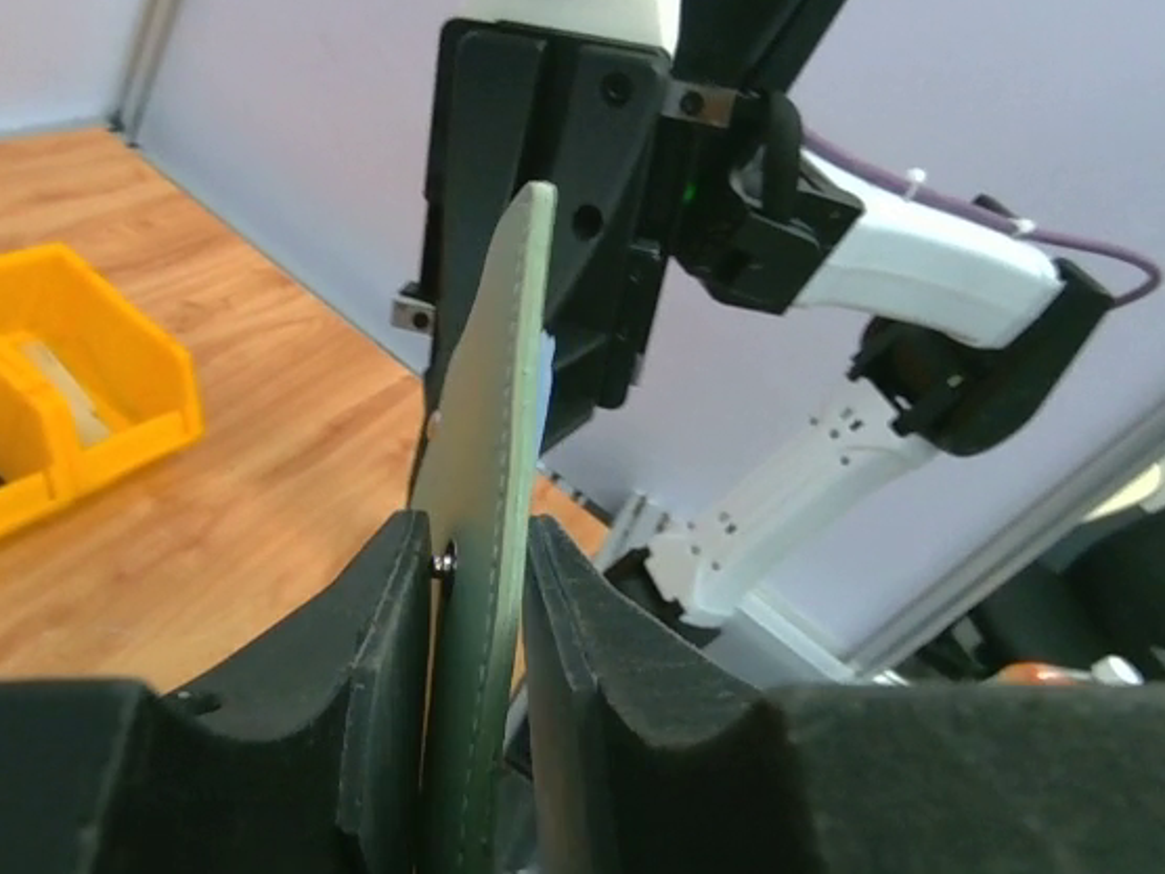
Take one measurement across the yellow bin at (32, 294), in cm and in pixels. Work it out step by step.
True size ~ 18.5 cm
Edges: (9, 254), (159, 456)
Size in pixels = sqrt((159 - 9)**2 + (456 - 254)**2) = 252 px
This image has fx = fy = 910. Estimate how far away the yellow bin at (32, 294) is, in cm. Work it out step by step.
Depth = focal length * true size / size in pixels = 910 * 18.5 / 252 = 66.8 cm
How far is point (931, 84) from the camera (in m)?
0.727
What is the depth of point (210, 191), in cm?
105.9
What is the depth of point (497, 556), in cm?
11.7
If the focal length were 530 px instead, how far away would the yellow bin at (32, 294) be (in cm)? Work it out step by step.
Depth = focal length * true size / size in pixels = 530 * 18.5 / 252 = 38.9 cm
